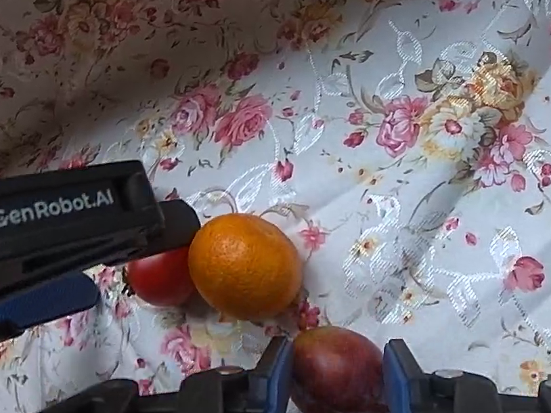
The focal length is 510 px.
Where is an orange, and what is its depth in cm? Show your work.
Position in the image: (242, 262)
Edges: (203, 225), (285, 307)
Size in pixels = √((285 - 203)² + (307 - 225)²) = 116 px
Real size ≈ 4.4 cm
Depth = focal length · real size / size in pixels = 510 · 4.4 / 116 = 19.3 cm
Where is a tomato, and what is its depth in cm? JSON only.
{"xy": [159, 280], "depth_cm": 19.7}
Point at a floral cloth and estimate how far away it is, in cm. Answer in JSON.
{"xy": [531, 54], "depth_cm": 19.8}
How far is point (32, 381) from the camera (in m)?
0.231
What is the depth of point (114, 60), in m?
0.241
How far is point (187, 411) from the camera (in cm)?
7.8
